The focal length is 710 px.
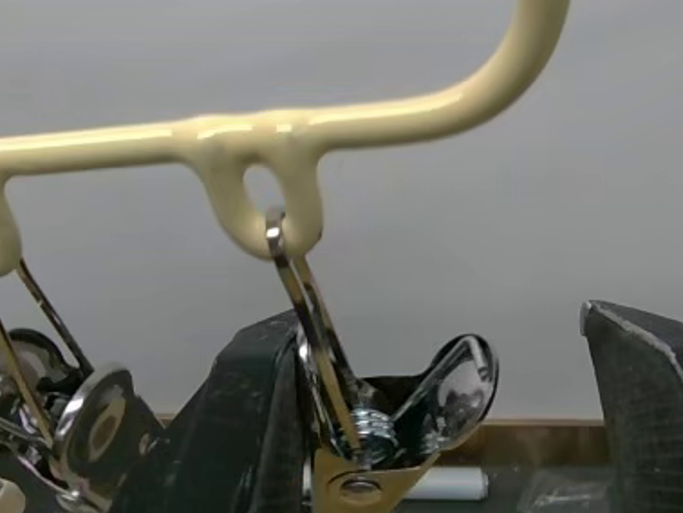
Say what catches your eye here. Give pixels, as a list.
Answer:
- end clip (373, 427)

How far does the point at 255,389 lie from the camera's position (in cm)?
7.8

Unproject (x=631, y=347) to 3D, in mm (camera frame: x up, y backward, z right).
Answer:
(-11, -86, 36)

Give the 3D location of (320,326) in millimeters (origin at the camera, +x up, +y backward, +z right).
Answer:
(-10, -99, -3)

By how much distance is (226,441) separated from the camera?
0.230ft

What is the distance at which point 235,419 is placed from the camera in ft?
0.239

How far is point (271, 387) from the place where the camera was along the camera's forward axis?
79 millimetres

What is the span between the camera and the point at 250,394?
0.251ft

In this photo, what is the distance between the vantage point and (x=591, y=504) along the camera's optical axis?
0.961m

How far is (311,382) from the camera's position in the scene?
0.314ft

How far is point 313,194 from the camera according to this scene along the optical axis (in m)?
0.093
